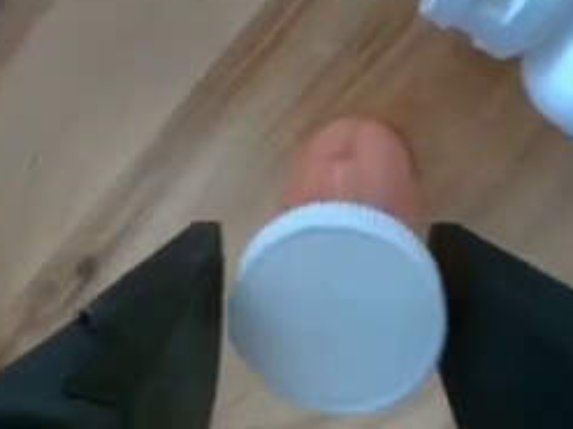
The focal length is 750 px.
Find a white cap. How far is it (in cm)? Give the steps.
Pixel: (339, 293)
Opposite edges: (230, 307), (444, 307)
Size in pixels = 444 - 230 = 214 px
True size ≈ 2.4 cm
Depth = focal length · true size / size in pixels = 750 · 2.4 / 214 = 8.4 cm
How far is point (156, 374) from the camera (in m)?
0.066
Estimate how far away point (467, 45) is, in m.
0.140
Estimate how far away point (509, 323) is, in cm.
7.7
